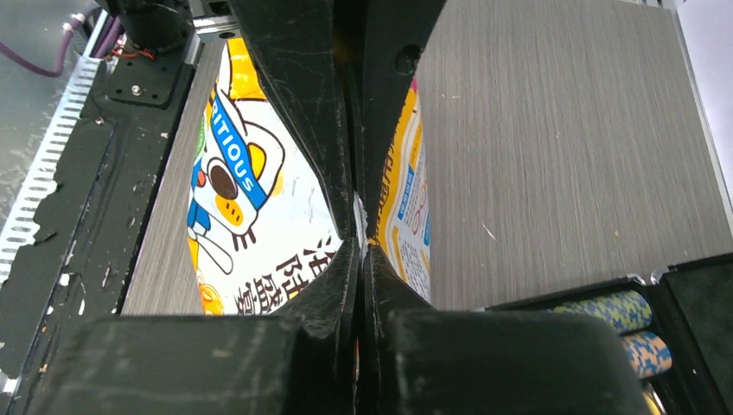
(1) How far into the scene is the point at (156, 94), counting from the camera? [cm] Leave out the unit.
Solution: 43.6
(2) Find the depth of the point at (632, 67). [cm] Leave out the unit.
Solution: 56.0
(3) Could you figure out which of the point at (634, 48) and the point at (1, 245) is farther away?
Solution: point at (634, 48)
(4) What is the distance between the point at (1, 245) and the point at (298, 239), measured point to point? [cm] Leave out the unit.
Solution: 36.8
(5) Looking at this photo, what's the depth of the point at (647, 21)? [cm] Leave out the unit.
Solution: 60.1
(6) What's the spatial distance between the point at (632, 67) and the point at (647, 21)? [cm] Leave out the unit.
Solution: 11.3
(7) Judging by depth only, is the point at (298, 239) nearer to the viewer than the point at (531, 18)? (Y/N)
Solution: Y
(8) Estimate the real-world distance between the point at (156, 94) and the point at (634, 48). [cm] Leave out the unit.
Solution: 68.6
